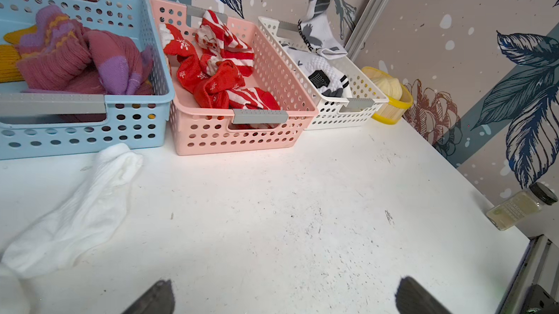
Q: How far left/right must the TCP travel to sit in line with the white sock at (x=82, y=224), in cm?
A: 18cm left
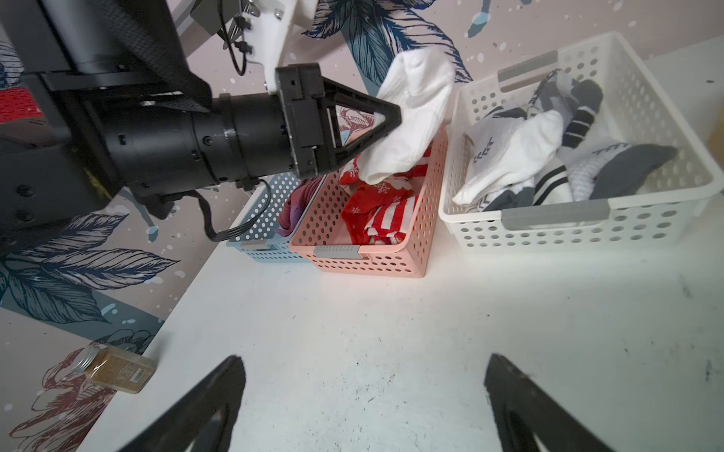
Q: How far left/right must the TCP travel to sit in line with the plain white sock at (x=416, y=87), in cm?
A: 4cm right
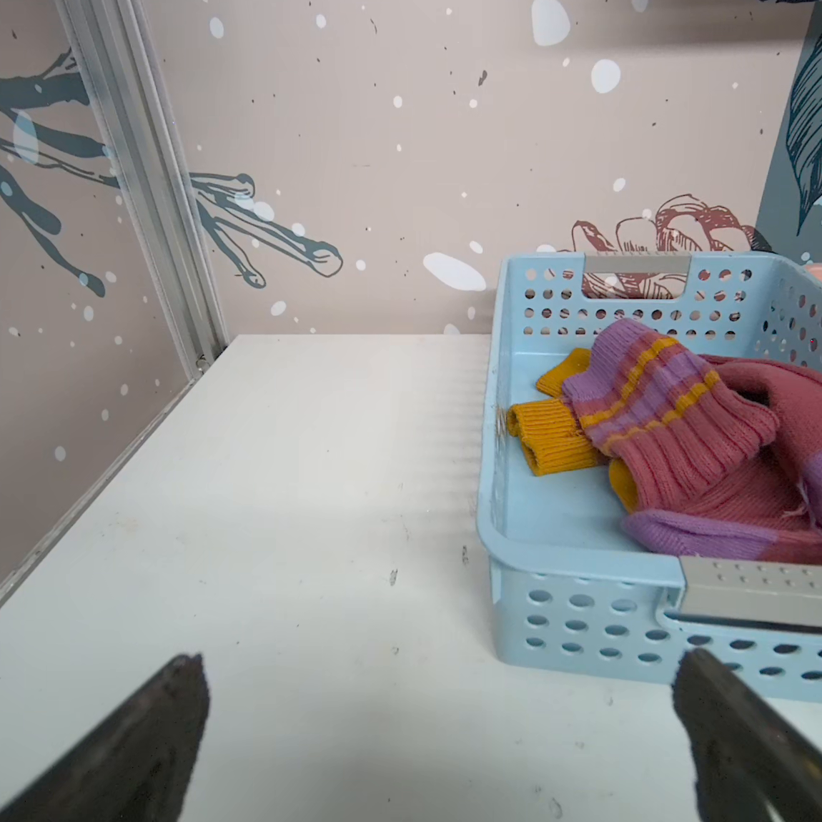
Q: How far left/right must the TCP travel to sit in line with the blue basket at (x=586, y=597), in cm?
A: 6cm right
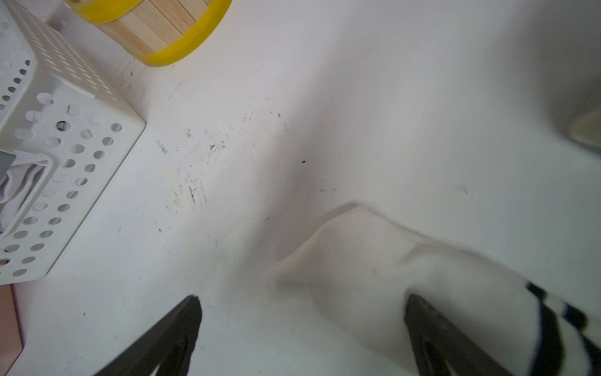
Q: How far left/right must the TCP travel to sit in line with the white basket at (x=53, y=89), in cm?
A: 18cm left
